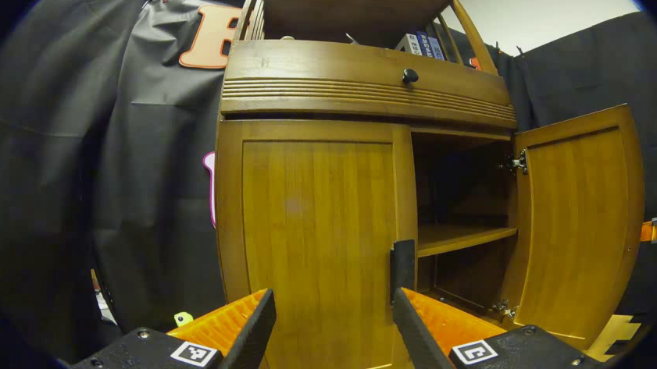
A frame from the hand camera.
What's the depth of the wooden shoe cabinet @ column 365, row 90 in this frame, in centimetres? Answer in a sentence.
The wooden shoe cabinet @ column 365, row 90 sits about 33.0cm away.
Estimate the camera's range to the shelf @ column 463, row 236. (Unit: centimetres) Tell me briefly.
Estimated at 41.6cm.
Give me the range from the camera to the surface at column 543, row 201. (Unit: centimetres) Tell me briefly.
33.2cm from the camera.
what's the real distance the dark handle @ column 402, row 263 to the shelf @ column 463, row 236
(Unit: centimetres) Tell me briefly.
Straight line: 19.3cm.
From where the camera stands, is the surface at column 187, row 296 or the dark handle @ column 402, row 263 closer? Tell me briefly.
Should be the dark handle @ column 402, row 263.
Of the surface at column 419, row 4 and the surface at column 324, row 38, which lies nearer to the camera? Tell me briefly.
Closer: the surface at column 419, row 4
